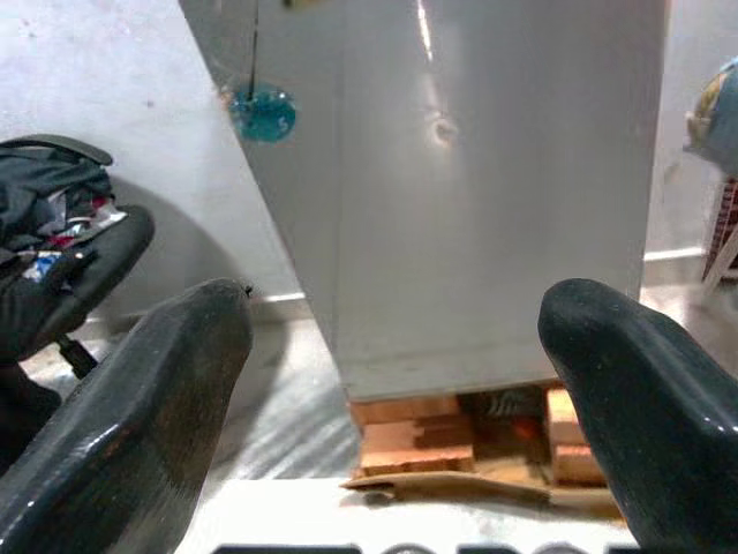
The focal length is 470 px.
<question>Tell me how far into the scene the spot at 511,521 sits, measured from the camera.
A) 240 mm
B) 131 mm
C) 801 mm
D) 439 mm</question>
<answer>C</answer>
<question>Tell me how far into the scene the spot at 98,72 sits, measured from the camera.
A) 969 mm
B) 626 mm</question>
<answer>A</answer>
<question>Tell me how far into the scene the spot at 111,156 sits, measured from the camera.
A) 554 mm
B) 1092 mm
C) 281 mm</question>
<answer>B</answer>
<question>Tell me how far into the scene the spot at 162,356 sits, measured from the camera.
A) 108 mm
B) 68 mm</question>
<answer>B</answer>
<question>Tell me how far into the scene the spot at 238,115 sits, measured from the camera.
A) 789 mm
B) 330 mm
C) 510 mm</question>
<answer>C</answer>
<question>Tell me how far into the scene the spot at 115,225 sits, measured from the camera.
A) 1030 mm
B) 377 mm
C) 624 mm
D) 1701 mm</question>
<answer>A</answer>
